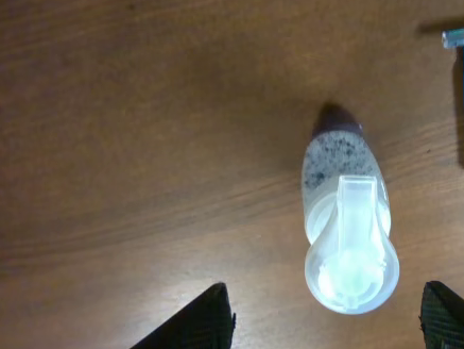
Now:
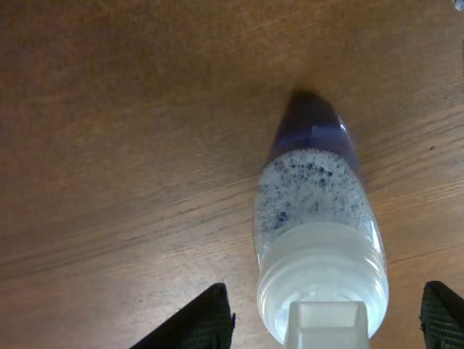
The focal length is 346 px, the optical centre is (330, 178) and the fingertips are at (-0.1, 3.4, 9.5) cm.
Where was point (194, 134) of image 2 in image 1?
[247, 134]
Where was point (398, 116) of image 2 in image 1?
[403, 125]
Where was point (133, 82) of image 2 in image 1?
[206, 94]
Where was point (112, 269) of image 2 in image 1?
[167, 244]
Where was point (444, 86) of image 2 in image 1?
[437, 104]
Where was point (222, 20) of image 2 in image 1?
[276, 51]
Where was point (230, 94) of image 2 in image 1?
[277, 105]
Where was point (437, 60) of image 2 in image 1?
[432, 84]
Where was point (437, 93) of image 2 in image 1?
[433, 109]
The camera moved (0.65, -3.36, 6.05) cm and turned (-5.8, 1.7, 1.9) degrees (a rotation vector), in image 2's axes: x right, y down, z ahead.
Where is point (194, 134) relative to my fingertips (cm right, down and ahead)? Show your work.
In image 1: (247, 134)
Lens distortion: small
With the camera's turn undone = (247, 134) rotated by (5.8, -1.7, -1.9) degrees = (232, 100)
Disparity in x = 232 - 194 = 38 px
Pixels from centre = 232 - 330 = -98 px
Depth = (focal length * move right - pixels from centre * move ahead) / disparity = (346 * 0.65 - (-98) * 6.05) / 38 = (224.9 - (-592.9)) / 38 = 817.8 / 38 = 21.5 cm
Right of the camera = (x - centre x) * depth / focal length = (194 - 330) * 21.5 / 346 = -8.5 cm
Down from the camera = (y - centre y) * depth / focal length = (134 - 178) * 21.5 / 346 = -2.7 cm
Offset = (right, down, depth) - fingertips = (-8.5, -2.7, 21.5) - (-0.1, 3.4, 9.5) = (-8.4, -6.1, 12.0) cm
Is that point where the fingertips would close? no
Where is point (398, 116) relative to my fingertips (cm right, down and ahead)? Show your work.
In image 1: (403, 125)
Lens distortion: small
With the camera's turn undone = (403, 125) rotated by (5.8, -1.7, -1.9) degrees = (391, 87)
Disparity in y = 87 - 116 = -29 px
Pixels from centre = 87 - 178 = -91 px
Depth = (focal length * move down - pixels from centre * move ahead) / disparity = (346 * (-3.36) - (-91) * 6.05) / (-29) = (-1162.56 - (-550.55)) / (-29) = -612.01 / (-29) = 21.1 cm
Right of the camera = (x - centre x) * depth / focal length = (398 - 330) * 21.1 / 346 = 4.1 cm
Down from the camera = (y - centre y) * depth / focal length = (116 - 178) * 21.1 / 346 = -3.8 cm
Offset = (right, down, depth) - fingertips = (4.1, -3.8, 21.1) - (-0.1, 3.4, 9.5) = (4.2, -7.2, 11.6) cm
Is that point where the fingertips would close? no
